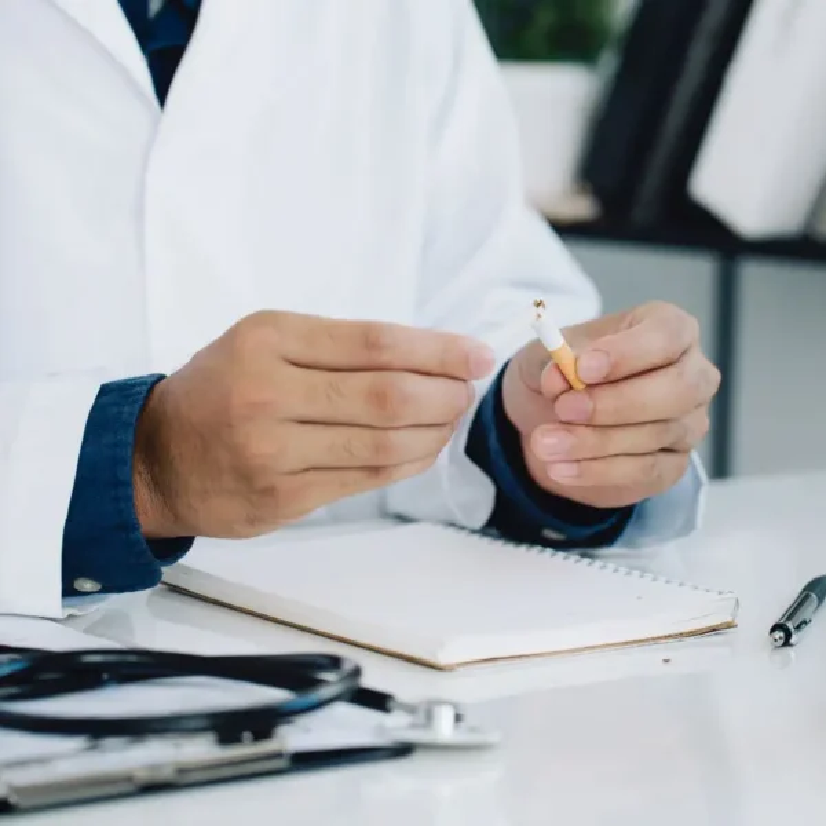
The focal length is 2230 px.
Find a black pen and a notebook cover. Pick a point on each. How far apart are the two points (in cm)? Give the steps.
Black pen: pixel (800, 613), depth ≈ 87.8 cm
Notebook cover: pixel (437, 594), depth ≈ 88.2 cm
Difference across the image ≈ 14.3 cm
Depth difference = 88.2 - 87.8 = 0.4 cm
Straight-line distance = sqrt(difference across the image^2 + depth difference^2) = sqrt(14.3^2 + 0.4^2) = 14.3 cm
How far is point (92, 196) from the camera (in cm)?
109.4
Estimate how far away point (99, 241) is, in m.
1.098
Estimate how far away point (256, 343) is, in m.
0.850
